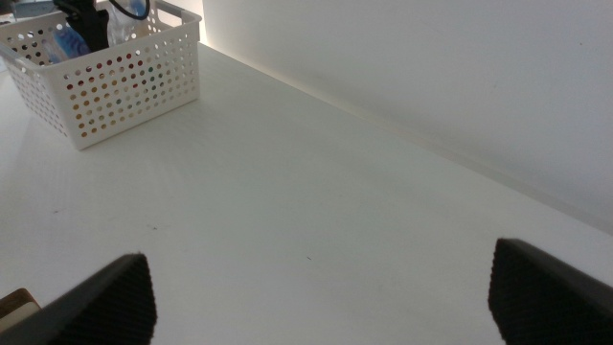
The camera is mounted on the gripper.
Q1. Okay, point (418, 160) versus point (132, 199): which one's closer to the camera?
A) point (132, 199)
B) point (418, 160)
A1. A

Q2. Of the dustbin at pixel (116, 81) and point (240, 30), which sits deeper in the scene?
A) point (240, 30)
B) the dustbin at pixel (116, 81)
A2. A

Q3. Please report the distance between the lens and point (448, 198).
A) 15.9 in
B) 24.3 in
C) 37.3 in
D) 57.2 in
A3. B

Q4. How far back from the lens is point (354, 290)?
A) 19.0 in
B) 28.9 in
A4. A

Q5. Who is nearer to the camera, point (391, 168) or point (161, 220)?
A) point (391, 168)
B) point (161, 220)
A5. B

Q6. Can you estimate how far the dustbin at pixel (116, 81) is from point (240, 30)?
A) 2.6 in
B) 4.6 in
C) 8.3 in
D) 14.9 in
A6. D

